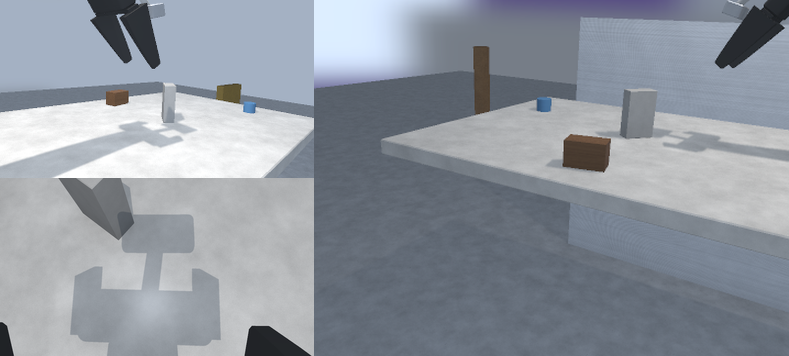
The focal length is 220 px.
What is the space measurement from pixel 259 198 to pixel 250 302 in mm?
130

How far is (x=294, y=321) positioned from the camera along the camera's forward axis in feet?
0.746

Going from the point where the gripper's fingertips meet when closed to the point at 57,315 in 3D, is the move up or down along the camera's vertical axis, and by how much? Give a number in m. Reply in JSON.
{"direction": "down", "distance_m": 0.025}

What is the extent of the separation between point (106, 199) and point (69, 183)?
0.041 metres

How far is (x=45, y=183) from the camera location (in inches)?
11.57

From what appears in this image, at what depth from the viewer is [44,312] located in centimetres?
24.3

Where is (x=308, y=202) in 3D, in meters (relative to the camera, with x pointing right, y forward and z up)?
(0.185, 0.267, 0.079)

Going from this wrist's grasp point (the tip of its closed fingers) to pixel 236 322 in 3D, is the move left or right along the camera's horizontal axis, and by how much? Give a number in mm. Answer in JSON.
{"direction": "right", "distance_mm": 94}

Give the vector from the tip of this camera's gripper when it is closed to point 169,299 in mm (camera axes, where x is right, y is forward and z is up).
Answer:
(24, 159, -7)

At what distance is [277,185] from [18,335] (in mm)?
350

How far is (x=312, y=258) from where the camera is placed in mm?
246

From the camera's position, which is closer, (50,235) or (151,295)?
(151,295)

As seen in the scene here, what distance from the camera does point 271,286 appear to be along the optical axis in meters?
0.239

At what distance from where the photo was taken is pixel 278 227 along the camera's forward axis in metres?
0.259

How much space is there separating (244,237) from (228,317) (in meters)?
0.096

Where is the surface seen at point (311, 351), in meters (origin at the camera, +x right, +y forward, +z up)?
(0.154, 0.218, -0.084)

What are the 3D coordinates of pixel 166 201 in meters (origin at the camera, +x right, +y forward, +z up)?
(0.012, 0.277, 0.082)

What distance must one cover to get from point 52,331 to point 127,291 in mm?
91

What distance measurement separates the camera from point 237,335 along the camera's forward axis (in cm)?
22.6

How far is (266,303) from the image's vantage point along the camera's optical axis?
0.234 meters

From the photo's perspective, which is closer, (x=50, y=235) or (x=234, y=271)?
(x=234, y=271)

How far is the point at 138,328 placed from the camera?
0.233 metres

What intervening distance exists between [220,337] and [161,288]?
0.080 metres

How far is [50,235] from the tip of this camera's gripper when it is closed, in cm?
23.3

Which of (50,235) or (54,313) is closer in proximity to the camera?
(54,313)
